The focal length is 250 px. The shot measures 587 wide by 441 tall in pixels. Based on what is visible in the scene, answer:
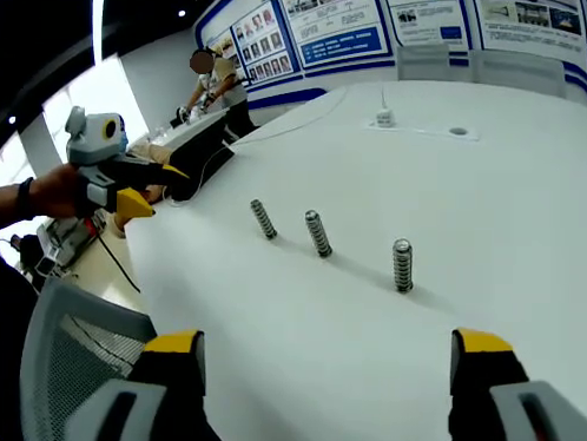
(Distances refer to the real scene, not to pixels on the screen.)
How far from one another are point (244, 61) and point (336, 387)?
4054mm

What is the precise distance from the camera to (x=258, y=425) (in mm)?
149

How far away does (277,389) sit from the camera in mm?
172

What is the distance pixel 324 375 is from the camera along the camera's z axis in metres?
0.170

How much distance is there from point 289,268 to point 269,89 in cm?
357.0

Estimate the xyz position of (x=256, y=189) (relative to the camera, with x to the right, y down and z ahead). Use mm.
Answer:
(-72, -59, 469)

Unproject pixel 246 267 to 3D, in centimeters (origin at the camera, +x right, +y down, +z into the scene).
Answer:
(-5.9, 5.8, 30.6)

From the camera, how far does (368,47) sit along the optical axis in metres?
1.882

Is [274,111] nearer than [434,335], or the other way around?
[434,335]

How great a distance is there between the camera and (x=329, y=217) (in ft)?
1.070

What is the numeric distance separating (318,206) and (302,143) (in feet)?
0.958

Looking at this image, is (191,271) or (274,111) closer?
(191,271)

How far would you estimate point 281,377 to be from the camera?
0.592 ft

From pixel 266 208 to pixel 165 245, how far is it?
0.719ft

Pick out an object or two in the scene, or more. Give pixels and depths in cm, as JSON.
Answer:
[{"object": "coiled spring", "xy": [403, 263], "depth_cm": 18.0}]

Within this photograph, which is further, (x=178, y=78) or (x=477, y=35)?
(x=178, y=78)

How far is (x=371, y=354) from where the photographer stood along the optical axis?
0.170 metres

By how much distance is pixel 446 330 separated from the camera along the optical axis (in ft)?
0.516
